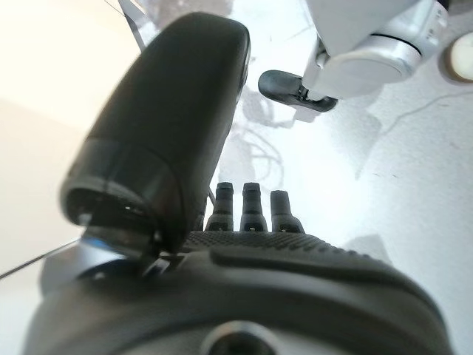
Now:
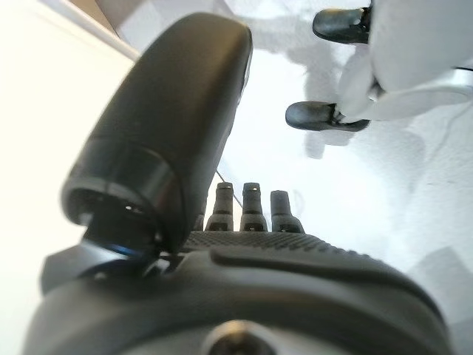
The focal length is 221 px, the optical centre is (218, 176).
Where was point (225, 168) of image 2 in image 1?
hidden
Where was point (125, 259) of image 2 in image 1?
on the gripper
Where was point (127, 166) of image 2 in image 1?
on the gripper
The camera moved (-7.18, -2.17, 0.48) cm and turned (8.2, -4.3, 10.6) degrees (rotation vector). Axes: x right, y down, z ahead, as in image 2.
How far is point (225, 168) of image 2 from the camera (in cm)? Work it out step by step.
Match in image 1: hidden, so can't triangulate
Depth: about 70.0 cm
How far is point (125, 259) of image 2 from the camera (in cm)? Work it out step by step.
Match in image 1: it moves with the camera, so can't triangulate
Depth: about 5.3 cm
